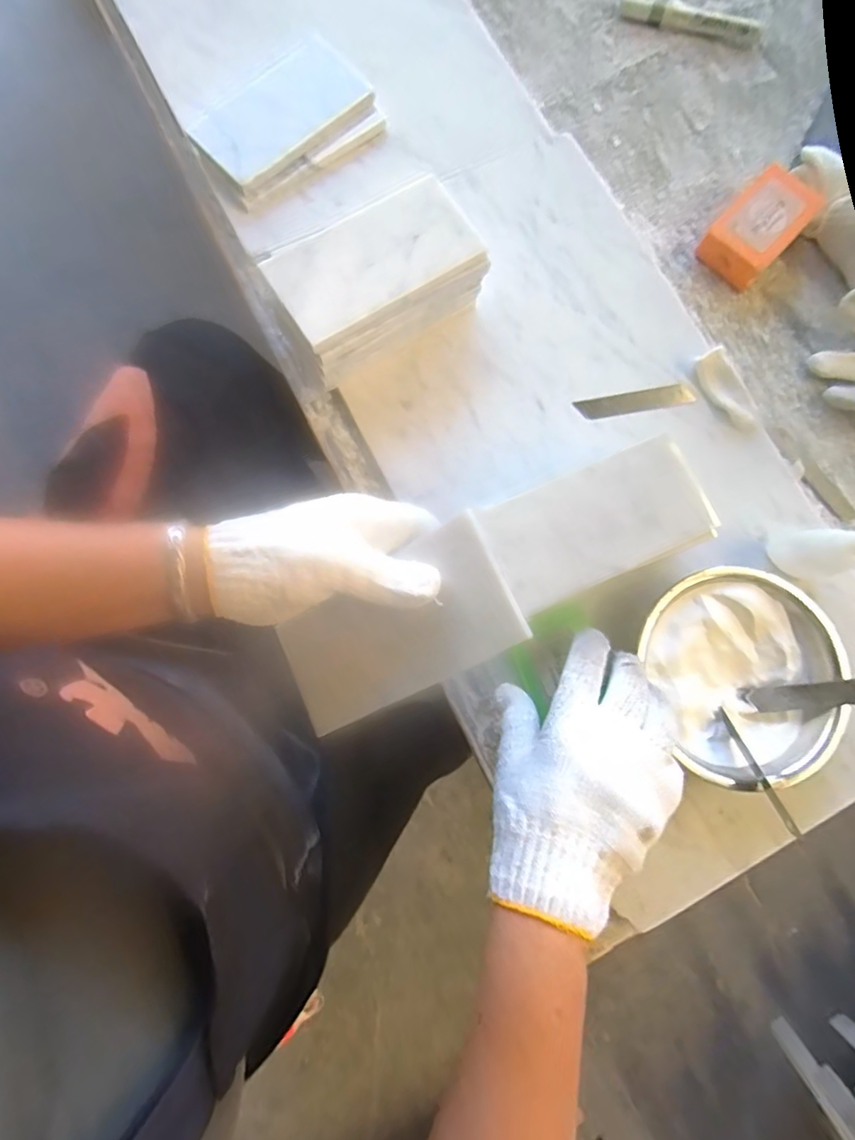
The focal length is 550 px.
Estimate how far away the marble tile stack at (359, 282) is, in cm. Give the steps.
Endpoints: (287, 331), (467, 220)
True span ≈ 17.0 cm
Span in the image = sqrt((467 - 287)^2 + (331 - 220)^2) = 211 px
Depth = focal length * true span / span in the image = 550 * 17.0 / 211 = 44.3 cm
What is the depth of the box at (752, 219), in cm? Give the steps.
Endpoints: (801, 179), (713, 273)
True span ≈ 11.6 cm
Span in the image = sqrt((801 - 713)^2 + (273 - 179)^2) = 129 px
Depth = focal length * true span / span in the image = 550 * 11.6 / 129 = 49.5 cm
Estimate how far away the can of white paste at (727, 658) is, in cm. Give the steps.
Endpoints: (746, 567), (746, 792)
True span ≈ 17.0 cm
Span in the image = 792 - 567 = 225 px
Depth = focal length * true span / span in the image = 550 * 17.0 / 225 = 41.6 cm
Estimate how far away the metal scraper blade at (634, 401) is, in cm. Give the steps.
Endpoints: (579, 412), (694, 392)
True span ≈ 10.1 cm
Span in the image = sqrt((694 - 579)^2 + (412 - 392)^2) = 117 px
Depth = focal length * true span / span in the image = 550 * 10.1 / 117 = 47.5 cm
